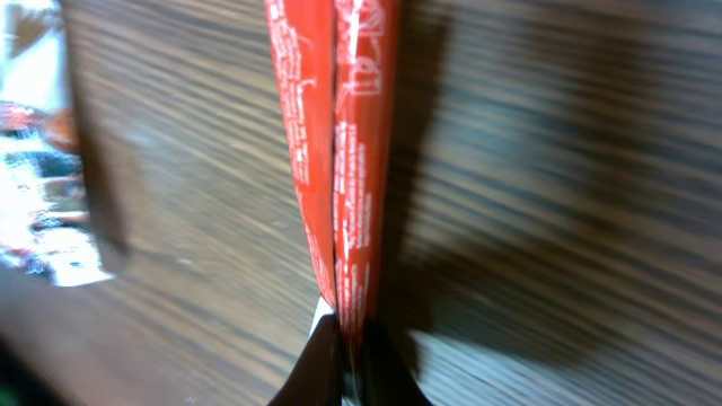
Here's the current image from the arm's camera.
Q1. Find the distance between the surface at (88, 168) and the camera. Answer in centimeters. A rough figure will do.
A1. 15 centimeters

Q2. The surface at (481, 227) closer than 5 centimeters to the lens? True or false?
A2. false

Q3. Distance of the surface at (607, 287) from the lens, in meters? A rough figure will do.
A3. 0.07 meters

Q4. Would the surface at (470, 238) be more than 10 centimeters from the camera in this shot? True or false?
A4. false

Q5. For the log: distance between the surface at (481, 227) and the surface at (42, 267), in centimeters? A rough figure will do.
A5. 18 centimeters

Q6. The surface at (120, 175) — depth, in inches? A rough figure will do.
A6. 6 inches

